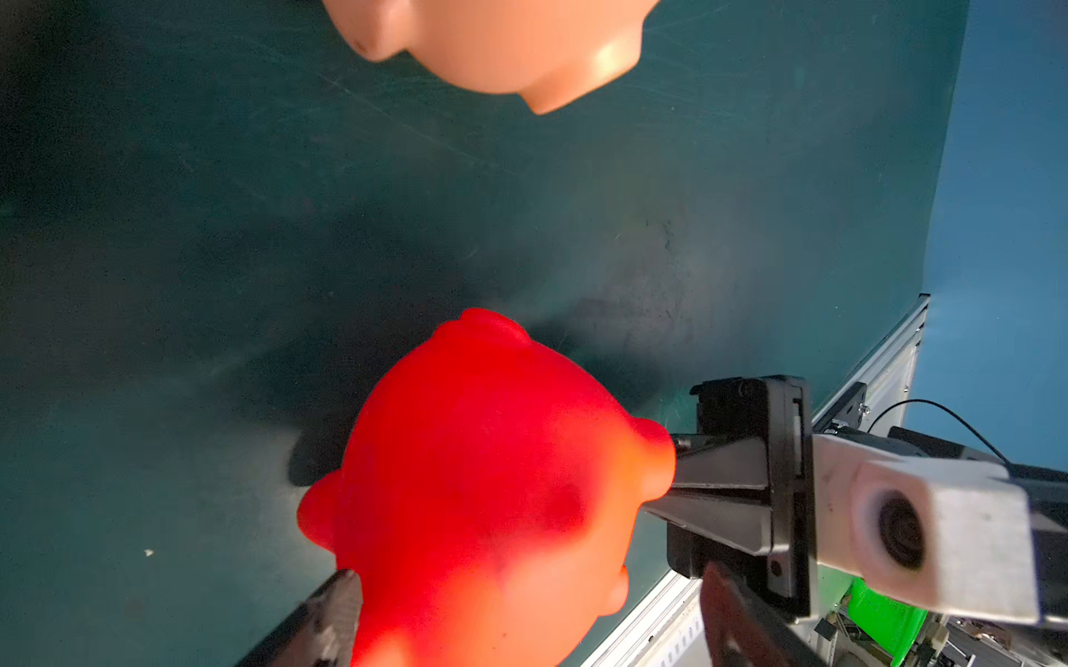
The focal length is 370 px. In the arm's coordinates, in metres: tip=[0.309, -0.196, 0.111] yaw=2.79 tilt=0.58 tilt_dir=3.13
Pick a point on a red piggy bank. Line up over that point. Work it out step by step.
Red piggy bank: pixel (476, 508)
Spot straight below the gripper: (517, 542)
Offset right in the image ≈ -0.007 m
Offset up in the image ≈ 0.006 m
Image right, in the arm's axes = (cos(yaw), sin(yaw)) = (cos(2.79), sin(2.79)) = (-0.939, 0.344)
Image up, in the arm's axes = (-sin(yaw), cos(yaw)) = (-0.344, -0.939)
Move = offset right × image right + offset up × image up = -0.007 × (-0.939, 0.344) + 0.006 × (-0.344, -0.939) = (0.005, -0.008) m
Goal = tip + move = (0.309, -0.196) + (0.005, -0.008) = (0.314, -0.204) m
Length of the move = √(0.005² + (-0.008)²) = 0.009 m
Already lined up (within 0.02 m)? 0.009 < 0.02, so yes
